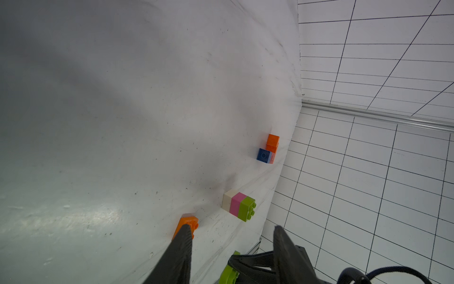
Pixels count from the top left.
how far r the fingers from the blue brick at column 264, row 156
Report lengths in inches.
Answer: Close to 14.4 inches.
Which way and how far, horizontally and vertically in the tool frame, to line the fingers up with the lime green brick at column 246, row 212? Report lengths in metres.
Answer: Go 0.023 metres to the right and 0.161 metres down.
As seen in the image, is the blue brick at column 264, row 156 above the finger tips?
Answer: Yes.
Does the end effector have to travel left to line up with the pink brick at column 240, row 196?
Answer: no
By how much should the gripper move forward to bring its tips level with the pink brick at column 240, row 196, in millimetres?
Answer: Approximately 188 millimetres.
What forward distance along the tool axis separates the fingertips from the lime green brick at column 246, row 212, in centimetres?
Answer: 15.4 centimetres along the approach axis.
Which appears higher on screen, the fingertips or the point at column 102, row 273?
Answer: In the 2D image, the fingertips appear higher than the point at column 102, row 273.
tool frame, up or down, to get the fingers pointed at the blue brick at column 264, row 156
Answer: For pointing at the blue brick at column 264, row 156, the required vertical shift in the gripper's frame is down.
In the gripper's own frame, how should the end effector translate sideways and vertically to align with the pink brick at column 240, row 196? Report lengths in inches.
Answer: The sideways and vertical offset from the gripper's axis to the pink brick at column 240, row 196 is 0.5 inches to the right and 6.2 inches down.
